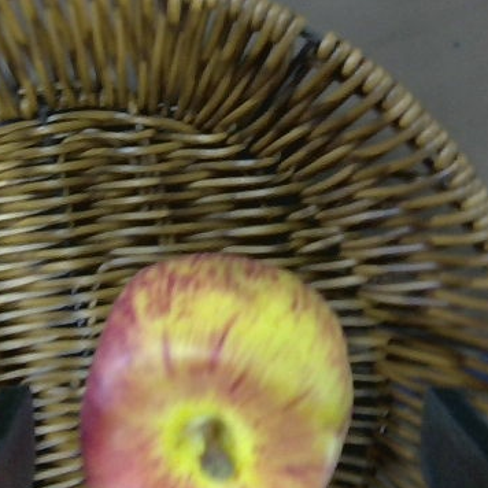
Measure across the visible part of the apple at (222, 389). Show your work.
Actual size ≈ 5.5 cm
Endpoints: (87, 389), (351, 389)
Size in the image = 351 - 87 = 264 px
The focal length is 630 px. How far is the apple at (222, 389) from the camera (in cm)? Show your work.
Depth = focal length * actual size / size in the image = 630 * 5.5 / 264 = 13.1 cm
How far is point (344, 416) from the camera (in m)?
0.13
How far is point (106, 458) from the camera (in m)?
0.13
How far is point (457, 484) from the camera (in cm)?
12.5
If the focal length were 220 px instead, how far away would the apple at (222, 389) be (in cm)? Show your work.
Depth = focal length * actual size / size in the image = 220 * 5.5 / 264 = 4.6 cm
